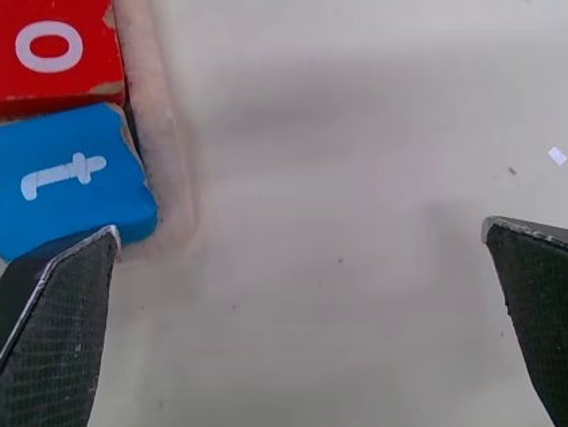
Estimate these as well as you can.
1. I want the depth gap: how far behind the spot at 232,201 is the spot at 389,46? Say it as you would aloud.
twenty-five millimetres
2. Give me the depth of the spot at 238,86. Say it as you would aloud.
one hundred thirty millimetres
3. how far the spot at 238,86 from the spot at 187,124
Say it as you would aloud.
seventeen millimetres
